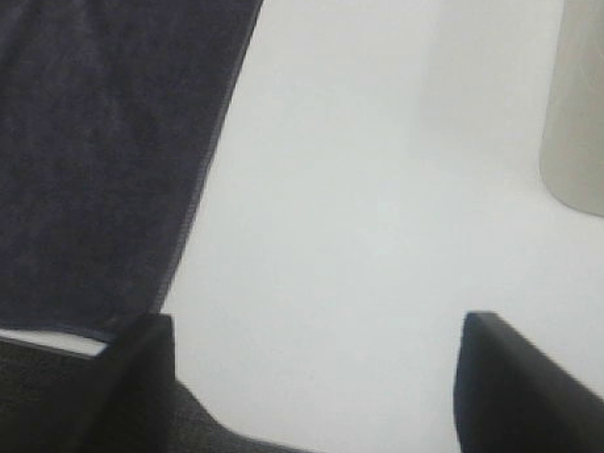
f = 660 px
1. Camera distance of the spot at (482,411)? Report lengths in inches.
Approx. 4.2 inches.
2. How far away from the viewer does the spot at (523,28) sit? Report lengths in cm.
Approx. 47.9 centimetres.
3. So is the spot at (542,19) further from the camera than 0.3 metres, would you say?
Yes.
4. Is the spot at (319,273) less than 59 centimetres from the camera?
Yes.
